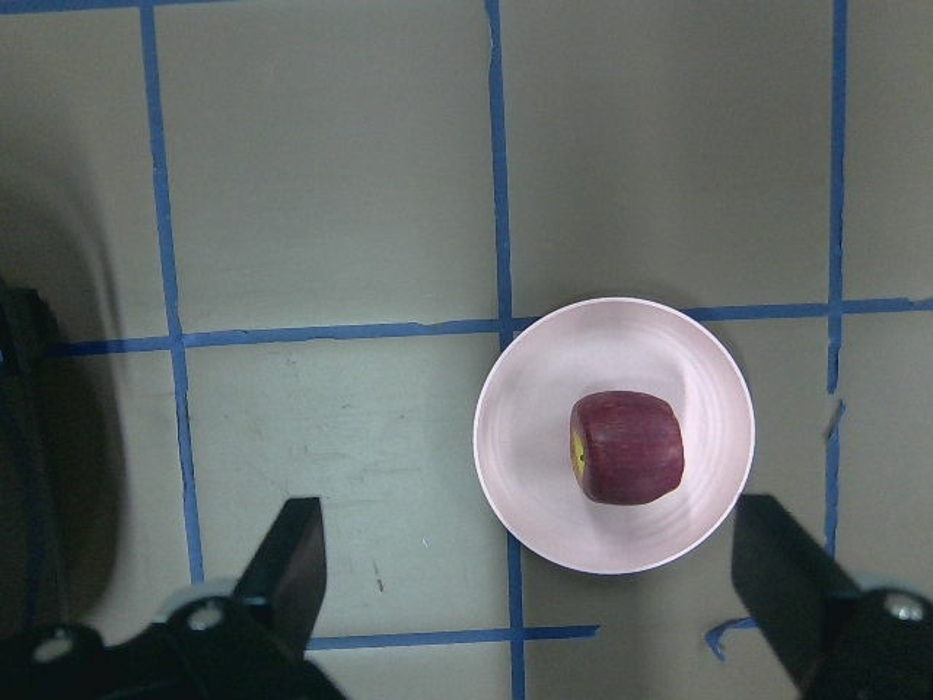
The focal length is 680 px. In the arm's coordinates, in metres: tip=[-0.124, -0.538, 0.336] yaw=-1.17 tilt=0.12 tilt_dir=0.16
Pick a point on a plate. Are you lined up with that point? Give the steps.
Plate: at (617, 343)
Where the gripper would land: (493, 363)
Error right in the image: about 0.090 m
Error up in the image: about 0.011 m
Image right, in the arm's axes = (cos(yaw), sin(yaw)) = (cos(-1.17), sin(-1.17)) = (0.390, -0.921)
Image up, in the arm's axes = (-sin(yaw), cos(yaw)) = (0.921, 0.390)
Move = error right * image right + error up * image up = 0.090 * (0.390, -0.921) + 0.011 * (0.921, 0.390) = (0.045, -0.079) m
Target = tip + move = (-0.124, -0.538) + (0.045, -0.079) = (-0.079, -0.617) m
Length of the move = sqrt(0.045^2 + (-0.079)^2) = 0.091 m
Lined up (within 0.02 m)? 0.091 >= 0.02, so no
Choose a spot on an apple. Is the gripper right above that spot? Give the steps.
Apple: at (627, 444)
Where the gripper would land: (493, 363)
Error right in the image: about 0.081 m
Error up in the image: about -0.045 m
Image right, in the arm's axes = (cos(yaw), sin(yaw)) = (cos(-1.17), sin(-1.17)) = (0.390, -0.921)
Image up, in the arm's axes = (-sin(yaw), cos(yaw)) = (0.921, 0.390)
Move = error right * image right + error up * image up = 0.081 * (0.390, -0.921) + (-0.045) * (0.921, 0.390) = (-0.010, -0.092) m
Target = tip + move = (-0.124, -0.538) + (-0.010, -0.092) = (-0.134, -0.630) m
Length of the move = sqrt((-0.010)^2 + (-0.092)^2) = 0.093 m
Lined up (within 0.02 m)? 0.093 >= 0.02, so no
